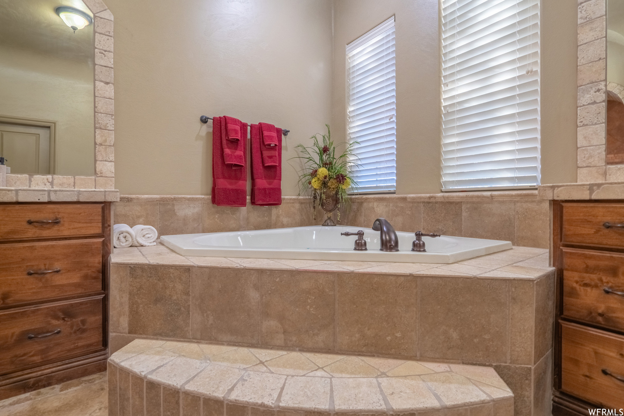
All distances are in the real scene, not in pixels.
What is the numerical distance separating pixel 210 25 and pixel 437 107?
1834 millimetres

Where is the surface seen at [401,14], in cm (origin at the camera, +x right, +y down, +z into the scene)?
(69, -151, 237)

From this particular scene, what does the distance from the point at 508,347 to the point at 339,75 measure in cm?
265

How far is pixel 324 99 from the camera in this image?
3016 millimetres

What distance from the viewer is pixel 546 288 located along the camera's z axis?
3.73 ft

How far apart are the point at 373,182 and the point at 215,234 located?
4.61 feet

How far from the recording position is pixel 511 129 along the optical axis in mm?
1791

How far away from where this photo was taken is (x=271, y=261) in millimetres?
1311

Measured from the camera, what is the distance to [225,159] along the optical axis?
2.29 meters

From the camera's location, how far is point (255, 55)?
102 inches

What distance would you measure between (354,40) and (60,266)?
277cm

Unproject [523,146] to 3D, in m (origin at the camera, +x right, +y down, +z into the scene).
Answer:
(1.21, -0.35, 1.74)

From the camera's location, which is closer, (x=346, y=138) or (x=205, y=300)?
(x=205, y=300)

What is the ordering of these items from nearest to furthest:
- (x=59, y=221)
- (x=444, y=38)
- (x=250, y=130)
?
(x=59, y=221) < (x=444, y=38) < (x=250, y=130)

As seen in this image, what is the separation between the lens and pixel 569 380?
3.68 feet

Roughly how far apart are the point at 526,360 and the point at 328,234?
155cm

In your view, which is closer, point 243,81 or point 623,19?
point 623,19

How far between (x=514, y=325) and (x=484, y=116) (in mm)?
1359

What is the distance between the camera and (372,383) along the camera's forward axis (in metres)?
0.97

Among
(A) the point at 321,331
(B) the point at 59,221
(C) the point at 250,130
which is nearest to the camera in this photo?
(A) the point at 321,331

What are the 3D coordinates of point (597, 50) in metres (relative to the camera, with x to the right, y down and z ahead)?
(1.34, -0.74, 1.44)

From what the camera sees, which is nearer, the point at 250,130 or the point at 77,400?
the point at 77,400

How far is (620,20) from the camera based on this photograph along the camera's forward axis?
1364 millimetres
